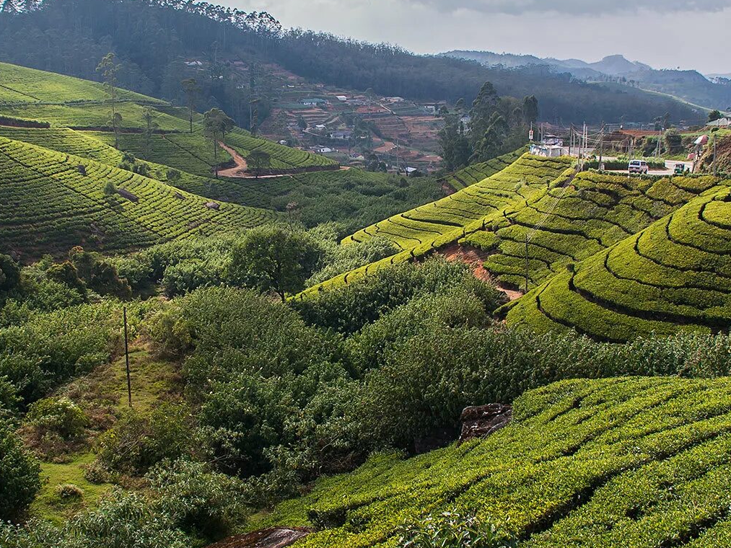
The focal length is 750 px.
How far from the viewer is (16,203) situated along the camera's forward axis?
60.3 m

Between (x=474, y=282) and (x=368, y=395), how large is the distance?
47.1 feet

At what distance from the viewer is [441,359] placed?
24123 mm

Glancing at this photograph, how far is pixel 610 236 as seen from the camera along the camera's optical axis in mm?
41744

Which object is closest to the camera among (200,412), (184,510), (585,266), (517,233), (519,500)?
(519,500)

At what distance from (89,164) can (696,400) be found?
2661 inches

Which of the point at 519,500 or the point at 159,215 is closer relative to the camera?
the point at 519,500

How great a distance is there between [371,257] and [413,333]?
80.5ft

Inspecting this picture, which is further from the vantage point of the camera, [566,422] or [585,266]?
[585,266]

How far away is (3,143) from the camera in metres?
69.9

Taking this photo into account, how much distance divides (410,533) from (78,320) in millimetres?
32230

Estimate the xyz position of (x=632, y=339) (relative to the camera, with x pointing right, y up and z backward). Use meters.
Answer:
(9.91, -2.45, -28.45)

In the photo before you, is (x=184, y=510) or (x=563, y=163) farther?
(x=563, y=163)

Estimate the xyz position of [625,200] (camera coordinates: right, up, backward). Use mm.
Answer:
(15191, 4355, -44623)

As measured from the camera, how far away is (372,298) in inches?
1477

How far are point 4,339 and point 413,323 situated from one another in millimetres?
17761

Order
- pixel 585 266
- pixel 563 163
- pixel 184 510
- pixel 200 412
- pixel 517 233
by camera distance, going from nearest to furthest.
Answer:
pixel 184 510
pixel 200 412
pixel 585 266
pixel 517 233
pixel 563 163

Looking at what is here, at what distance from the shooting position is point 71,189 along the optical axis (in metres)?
65.6

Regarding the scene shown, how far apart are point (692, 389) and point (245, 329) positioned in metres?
17.8

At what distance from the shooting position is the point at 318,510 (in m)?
17.5

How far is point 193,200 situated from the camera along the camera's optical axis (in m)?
77.5

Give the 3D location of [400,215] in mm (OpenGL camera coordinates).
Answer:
(3161, 5305, -68145)

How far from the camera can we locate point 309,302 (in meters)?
38.6
